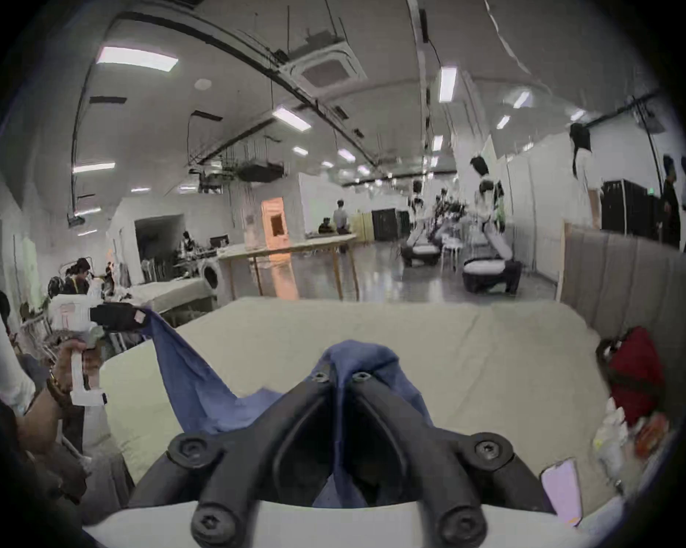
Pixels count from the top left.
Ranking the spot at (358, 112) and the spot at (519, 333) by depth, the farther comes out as the spot at (358, 112).
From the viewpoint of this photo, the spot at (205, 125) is 4.80 m away.
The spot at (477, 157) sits 1.80 m from the camera.
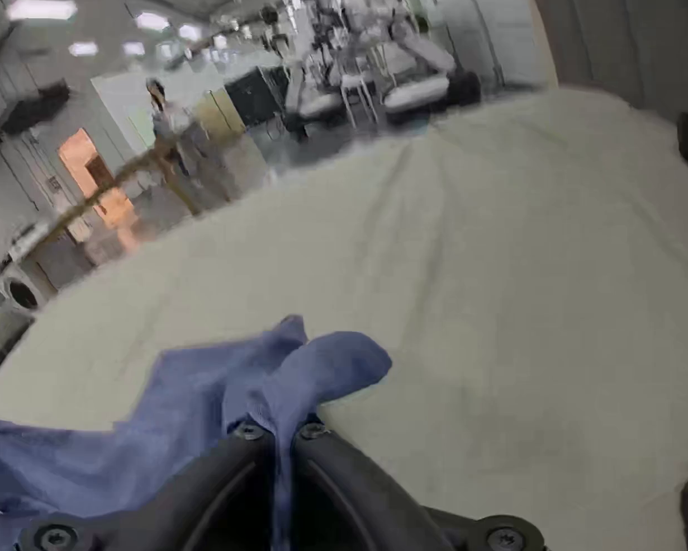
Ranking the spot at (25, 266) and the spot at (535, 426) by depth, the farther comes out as the spot at (25, 266).
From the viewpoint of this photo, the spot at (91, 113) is 4.68 m away.
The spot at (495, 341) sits 0.23 m from the camera.
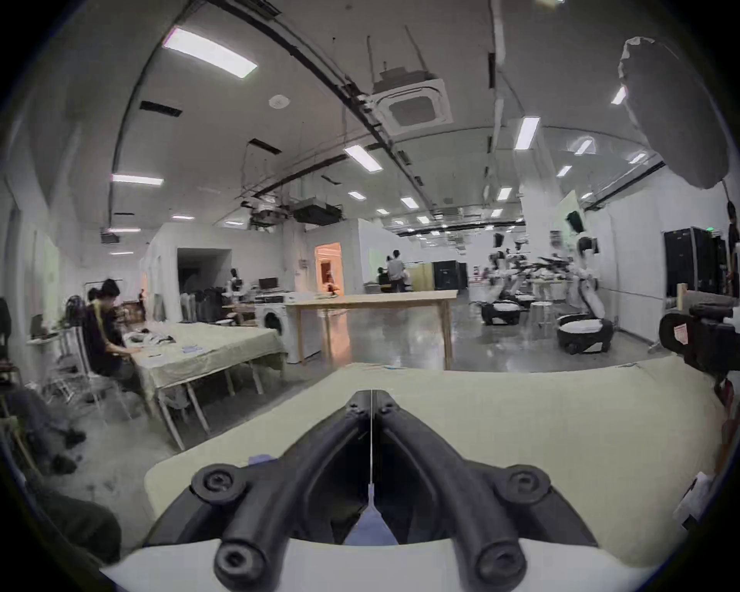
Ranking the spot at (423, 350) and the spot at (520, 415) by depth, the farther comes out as the spot at (423, 350).
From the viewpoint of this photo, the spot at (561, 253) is 3.96 m away.
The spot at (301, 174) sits 4.65 m from the camera.
